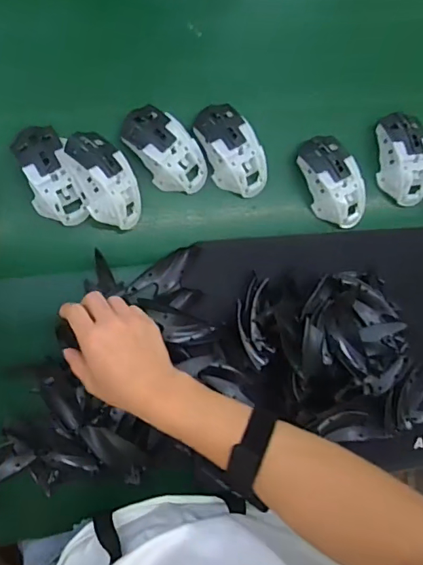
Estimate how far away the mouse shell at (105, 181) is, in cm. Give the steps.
Endpoints: (79, 132), (130, 229)
Real size ≈ 12.2 cm
Apparent size = √((130 − 79)² + (229 − 132)²) = 110 px
Focal length ≈ 460 px
Depth = focal length × real size ÷ apparent size = 460 × 12.2 ÷ 110 = 51.0 cm
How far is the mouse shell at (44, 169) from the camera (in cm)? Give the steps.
Endpoints: (29, 126), (67, 226)
Real size ≈ 11.9 cm
Apparent size = √((67 − 29)² + (226 − 126)²) = 107 px
Depth = focal length × real size ÷ apparent size = 460 × 11.9 ÷ 107 = 51.2 cm
